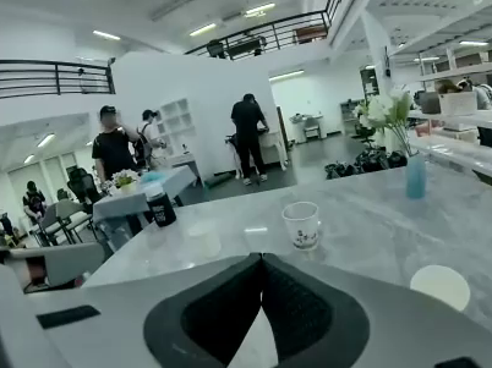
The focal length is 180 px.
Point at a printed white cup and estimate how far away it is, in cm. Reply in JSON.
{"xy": [300, 224], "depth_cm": 34.5}
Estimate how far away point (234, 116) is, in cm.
301.5
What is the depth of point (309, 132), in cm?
551.2
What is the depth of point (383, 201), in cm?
46.1
